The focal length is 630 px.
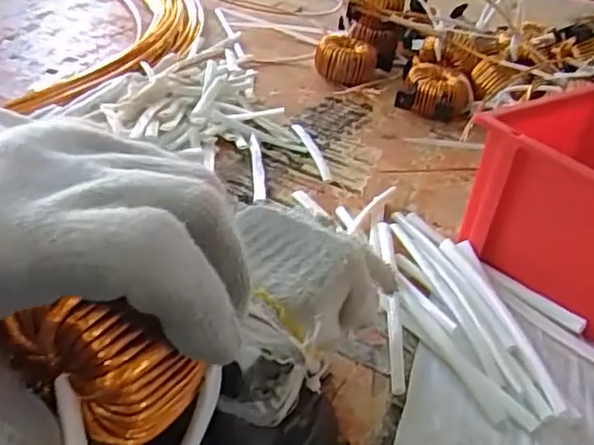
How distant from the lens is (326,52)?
0.761 meters

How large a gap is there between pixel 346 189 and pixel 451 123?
7.71 inches

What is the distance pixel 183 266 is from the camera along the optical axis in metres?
0.176

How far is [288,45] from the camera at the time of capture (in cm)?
86.8

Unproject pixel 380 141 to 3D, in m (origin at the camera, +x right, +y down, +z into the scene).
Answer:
(0.089, -0.086, 0.672)

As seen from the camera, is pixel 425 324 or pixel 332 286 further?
pixel 425 324

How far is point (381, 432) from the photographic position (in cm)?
36.8

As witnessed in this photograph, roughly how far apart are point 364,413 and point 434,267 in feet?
0.484

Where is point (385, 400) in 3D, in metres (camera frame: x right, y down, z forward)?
(0.054, 0.109, 0.387)

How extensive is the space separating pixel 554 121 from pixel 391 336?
23.7 cm

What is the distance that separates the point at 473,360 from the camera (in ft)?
1.353

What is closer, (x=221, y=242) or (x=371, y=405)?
(x=221, y=242)

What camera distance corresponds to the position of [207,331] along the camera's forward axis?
187 mm

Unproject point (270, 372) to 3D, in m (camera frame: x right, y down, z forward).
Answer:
(-0.010, 0.057, 0.240)

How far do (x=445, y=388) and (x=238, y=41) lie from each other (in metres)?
0.590

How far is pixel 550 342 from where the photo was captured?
44.1 centimetres

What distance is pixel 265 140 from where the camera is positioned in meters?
0.643

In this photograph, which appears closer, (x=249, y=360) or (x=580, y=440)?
(x=249, y=360)

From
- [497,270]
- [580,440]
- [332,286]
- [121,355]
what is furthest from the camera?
[497,270]

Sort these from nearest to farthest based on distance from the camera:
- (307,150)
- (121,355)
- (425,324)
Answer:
1. (121,355)
2. (425,324)
3. (307,150)

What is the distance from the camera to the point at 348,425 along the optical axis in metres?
0.373

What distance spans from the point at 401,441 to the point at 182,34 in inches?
24.36

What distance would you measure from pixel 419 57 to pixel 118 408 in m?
0.669
